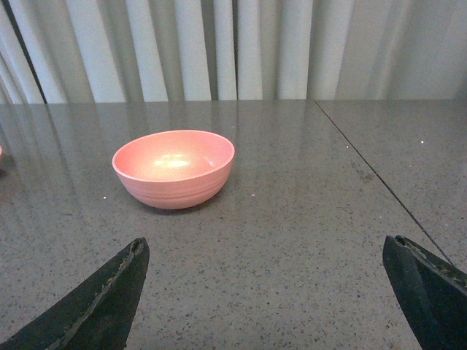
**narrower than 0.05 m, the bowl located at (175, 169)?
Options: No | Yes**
No

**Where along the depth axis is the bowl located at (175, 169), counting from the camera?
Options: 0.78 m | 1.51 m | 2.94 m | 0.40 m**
0.40 m

